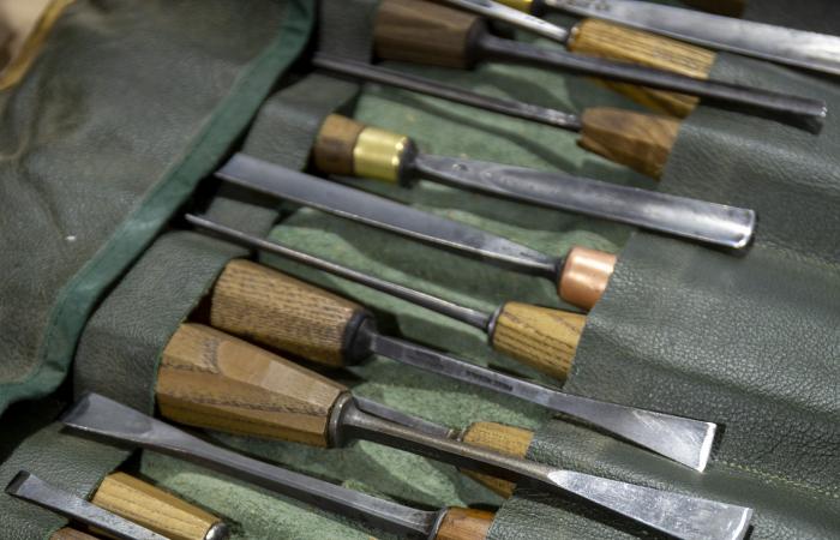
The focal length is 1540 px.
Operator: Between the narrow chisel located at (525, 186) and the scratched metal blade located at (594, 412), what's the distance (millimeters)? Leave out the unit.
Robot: 94
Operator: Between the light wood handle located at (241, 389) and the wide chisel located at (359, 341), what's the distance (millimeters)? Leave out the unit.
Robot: 42
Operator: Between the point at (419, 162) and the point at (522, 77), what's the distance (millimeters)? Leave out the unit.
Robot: 64
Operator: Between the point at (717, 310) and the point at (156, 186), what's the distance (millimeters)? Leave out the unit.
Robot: 199
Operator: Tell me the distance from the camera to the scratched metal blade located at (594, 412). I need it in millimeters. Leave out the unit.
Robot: 472
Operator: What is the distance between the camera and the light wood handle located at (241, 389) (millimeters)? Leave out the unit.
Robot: 493
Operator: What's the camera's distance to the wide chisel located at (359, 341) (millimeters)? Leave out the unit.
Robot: 503
